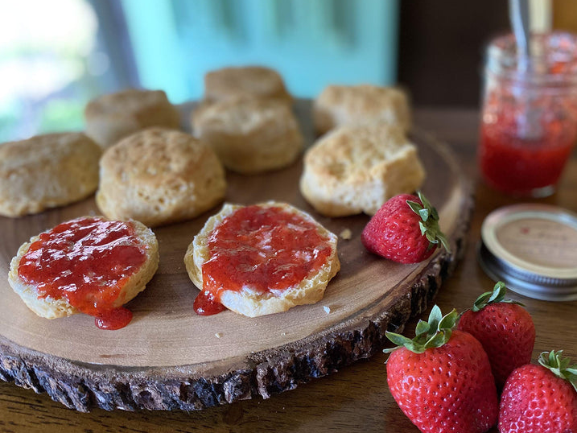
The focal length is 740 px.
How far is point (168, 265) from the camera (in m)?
0.377
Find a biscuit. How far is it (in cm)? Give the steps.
Pixel: (273, 295)
Edge pixels: (184, 258), (337, 271)
Size in pixels = √((337 - 184)² + (271 - 258)²) = 154 px
Actual size ≈ 7.2 cm
Distance = focal length · actual size / size in pixels = 740 · 7.2 / 154 = 34.6 cm
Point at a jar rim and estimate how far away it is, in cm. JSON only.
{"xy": [546, 58], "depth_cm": 46.2}
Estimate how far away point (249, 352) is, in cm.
33.3
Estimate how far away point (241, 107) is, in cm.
45.8
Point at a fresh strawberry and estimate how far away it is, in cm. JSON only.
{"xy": [443, 381], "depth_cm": 30.1}
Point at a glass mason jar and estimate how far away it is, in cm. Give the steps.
Pixel: (534, 110)
Edge pixels: (507, 192), (558, 31)
Size in pixels = √((558 - 507)² + (192 - 31)²) = 169 px
Actual size ≈ 10.4 cm
Distance = focal length · actual size / size in pixels = 740 · 10.4 / 169 = 45.5 cm
